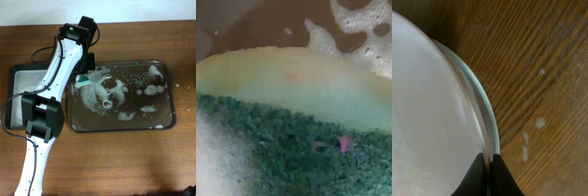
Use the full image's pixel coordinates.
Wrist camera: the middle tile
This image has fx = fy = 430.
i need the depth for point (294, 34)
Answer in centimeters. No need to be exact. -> 15 centimeters.
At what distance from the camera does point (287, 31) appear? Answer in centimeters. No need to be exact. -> 15 centimeters.
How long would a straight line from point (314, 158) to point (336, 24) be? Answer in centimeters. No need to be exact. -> 7 centimeters.
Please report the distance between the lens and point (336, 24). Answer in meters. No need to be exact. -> 0.14 meters.
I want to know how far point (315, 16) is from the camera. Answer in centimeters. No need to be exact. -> 14 centimeters.
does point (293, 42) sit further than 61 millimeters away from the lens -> Yep.
